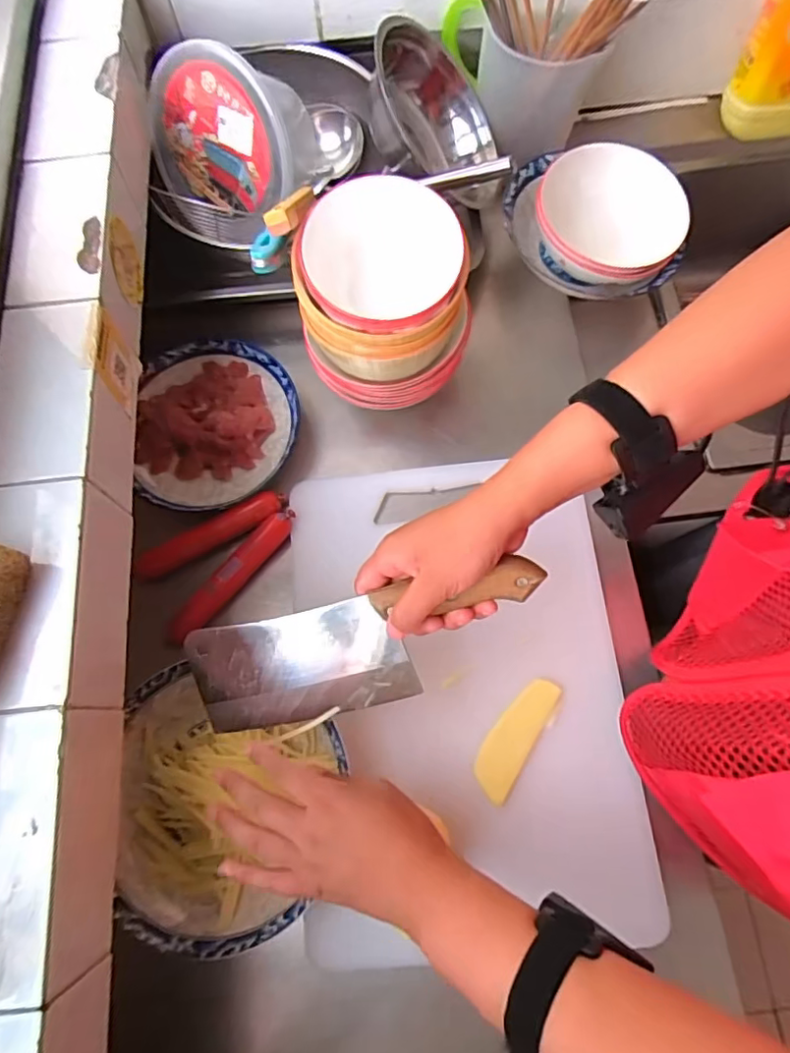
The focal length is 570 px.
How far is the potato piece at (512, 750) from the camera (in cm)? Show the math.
Endpoints: (551, 681), (486, 796)
Actual size ≈ 11.9 cm
Size in pixels = √((551 − 486)² + (796 − 681)²) = 132 px
Depth = focal length × actual size ÷ size in pixels = 570 × 11.9 ÷ 132 = 51.4 cm
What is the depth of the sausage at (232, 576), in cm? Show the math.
Endpoints: (292, 512), (171, 642)
Actual size ≈ 17.3 cm
Size in pixels = √((292 − 171)² + (642 − 512)²) = 178 px
Depth = focal length × actual size ÷ size in pixels = 570 × 17.3 ÷ 178 = 55.4 cm
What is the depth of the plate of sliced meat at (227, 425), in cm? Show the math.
Endpoints: (214, 341), (214, 511)
Actual size ≈ 17.8 cm
Size in pixels = 511 − 341 = 170 px
Depth = focal length × actual size ÷ size in pixels = 570 × 17.8 ÷ 170 = 59.7 cm
